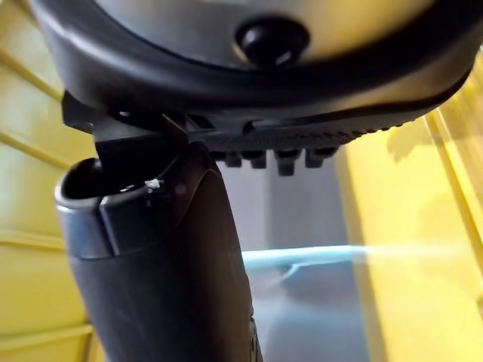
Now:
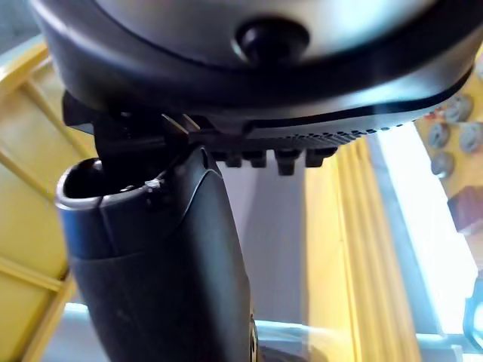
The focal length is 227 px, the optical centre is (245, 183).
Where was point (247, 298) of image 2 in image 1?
on the gripper
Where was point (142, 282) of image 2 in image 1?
on the gripper
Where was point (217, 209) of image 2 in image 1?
on the gripper
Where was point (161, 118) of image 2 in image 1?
on the gripper
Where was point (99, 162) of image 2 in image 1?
on the gripper
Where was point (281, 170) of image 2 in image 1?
on the gripper
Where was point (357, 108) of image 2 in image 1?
on the gripper
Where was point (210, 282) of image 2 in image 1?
on the gripper
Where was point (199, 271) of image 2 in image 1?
on the gripper
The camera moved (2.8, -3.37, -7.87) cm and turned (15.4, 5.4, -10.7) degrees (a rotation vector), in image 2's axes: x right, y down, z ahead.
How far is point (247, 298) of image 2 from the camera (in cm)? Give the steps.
Match in image 1: it moves with the camera, so can't triangulate
Depth by eye ~ 8.7 cm
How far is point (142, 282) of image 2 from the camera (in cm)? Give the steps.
Match in image 1: it moves with the camera, so can't triangulate
Depth by eye ~ 5.4 cm
